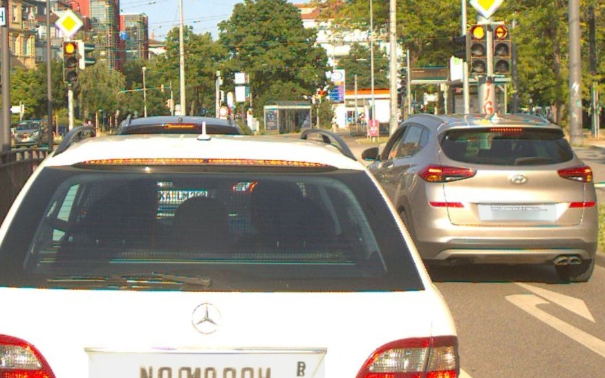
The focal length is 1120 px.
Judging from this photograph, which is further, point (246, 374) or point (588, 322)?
point (588, 322)

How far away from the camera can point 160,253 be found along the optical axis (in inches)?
149

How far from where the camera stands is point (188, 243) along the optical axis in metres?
3.49

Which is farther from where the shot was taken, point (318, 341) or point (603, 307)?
point (603, 307)

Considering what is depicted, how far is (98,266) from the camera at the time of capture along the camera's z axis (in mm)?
3453

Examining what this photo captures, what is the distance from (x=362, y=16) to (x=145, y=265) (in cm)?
6586

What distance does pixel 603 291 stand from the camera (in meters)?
10.8

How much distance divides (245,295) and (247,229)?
7.8 inches

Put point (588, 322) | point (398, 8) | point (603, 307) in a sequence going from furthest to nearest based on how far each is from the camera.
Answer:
point (398, 8), point (603, 307), point (588, 322)

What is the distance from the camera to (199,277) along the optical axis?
3.32 m

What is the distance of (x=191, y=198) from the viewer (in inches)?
137

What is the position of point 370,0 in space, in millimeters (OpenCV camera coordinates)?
(3898, -10300, 64083)

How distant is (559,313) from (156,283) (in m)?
6.84

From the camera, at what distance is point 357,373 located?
3331 mm

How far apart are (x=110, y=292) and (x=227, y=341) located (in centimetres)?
37

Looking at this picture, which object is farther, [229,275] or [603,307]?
[603,307]

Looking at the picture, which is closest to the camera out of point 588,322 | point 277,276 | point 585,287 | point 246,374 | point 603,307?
point 246,374

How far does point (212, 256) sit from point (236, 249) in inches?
6.7

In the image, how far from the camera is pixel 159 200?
358cm

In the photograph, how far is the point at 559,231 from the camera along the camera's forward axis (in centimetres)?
1073

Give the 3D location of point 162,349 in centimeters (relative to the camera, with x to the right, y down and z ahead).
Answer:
(-39, 43, 312)

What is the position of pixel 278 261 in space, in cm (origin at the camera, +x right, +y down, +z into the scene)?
(-7, 21, 337)

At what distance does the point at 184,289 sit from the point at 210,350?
0.67 ft
